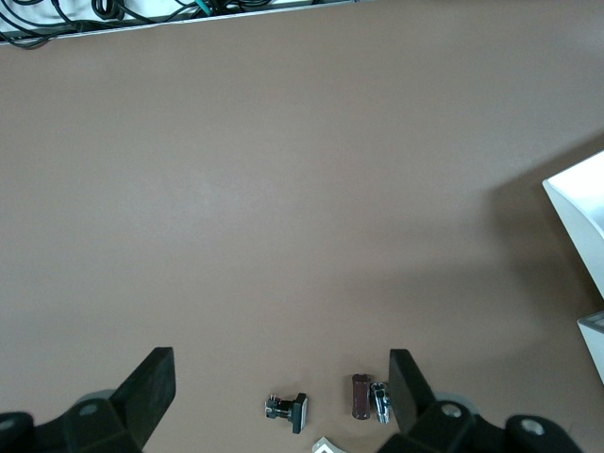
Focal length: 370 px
Q: Camera distance of point (187, 261)?
A: Somewhere near 0.589 m.
Q: Can you measure point (457, 110) to point (187, 261)?
A: They're about 0.484 m apart.
Q: How far from the camera would you say point (370, 252) is?
A: Close to 0.573 m.
Q: how about point (254, 134), is it farther than 1.1 m from the camera
A: no
Q: How far is it from point (254, 134) over to point (458, 225)?
A: It comes to 0.347 m.
Q: Length of the straight line joining point (384, 393) and point (262, 439)?
A: Straight line: 0.215 m.
Q: What's the camera's distance to point (262, 439)?
A: The camera is 0.595 m from point (262, 439).
